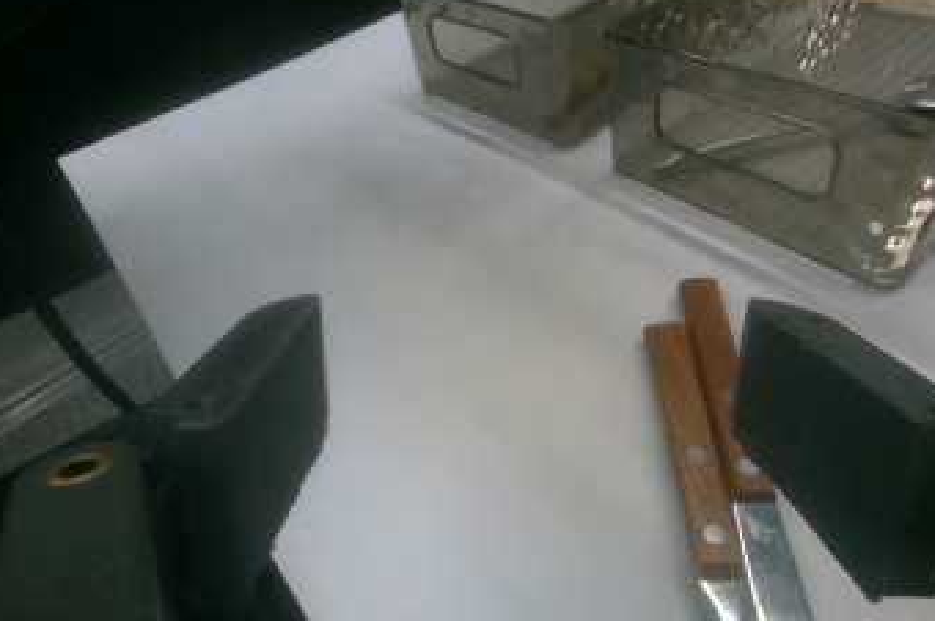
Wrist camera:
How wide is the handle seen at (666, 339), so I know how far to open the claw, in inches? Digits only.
0.6
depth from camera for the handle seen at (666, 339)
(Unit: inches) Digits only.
9.0
